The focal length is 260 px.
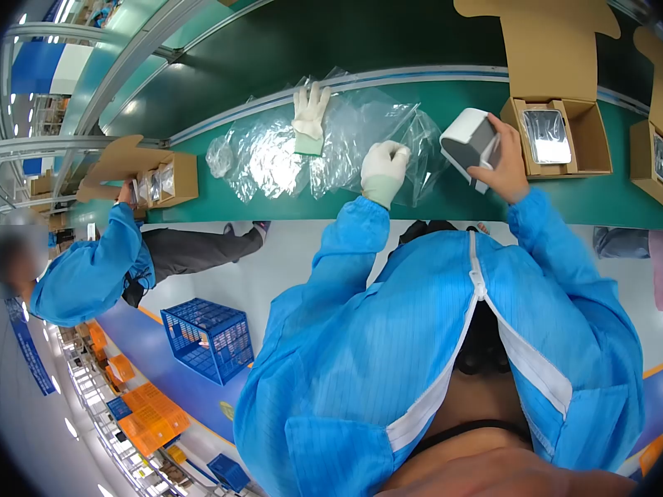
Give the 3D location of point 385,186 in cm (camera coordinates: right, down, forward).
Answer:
(8.5, -9.6, 38.4)

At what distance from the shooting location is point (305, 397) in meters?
0.177

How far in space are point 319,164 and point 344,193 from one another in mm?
90

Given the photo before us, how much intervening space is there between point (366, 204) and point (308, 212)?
25.3 cm

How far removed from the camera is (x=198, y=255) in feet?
3.938

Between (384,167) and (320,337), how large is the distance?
0.275 meters

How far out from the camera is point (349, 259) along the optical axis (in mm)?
375

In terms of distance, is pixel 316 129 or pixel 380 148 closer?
pixel 380 148

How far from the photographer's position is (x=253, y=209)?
68.4cm

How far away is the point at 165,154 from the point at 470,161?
0.876 metres

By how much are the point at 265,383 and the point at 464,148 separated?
38.8cm

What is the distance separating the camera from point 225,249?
4.355 feet

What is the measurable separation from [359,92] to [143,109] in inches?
49.26

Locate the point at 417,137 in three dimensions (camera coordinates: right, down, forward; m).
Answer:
(0.175, -0.224, 0.462)

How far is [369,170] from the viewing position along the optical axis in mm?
389

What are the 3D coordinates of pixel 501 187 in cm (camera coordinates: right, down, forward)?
(24.7, -8.7, 30.4)

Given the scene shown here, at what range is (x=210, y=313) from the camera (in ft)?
6.297

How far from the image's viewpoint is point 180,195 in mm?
702

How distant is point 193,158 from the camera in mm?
735
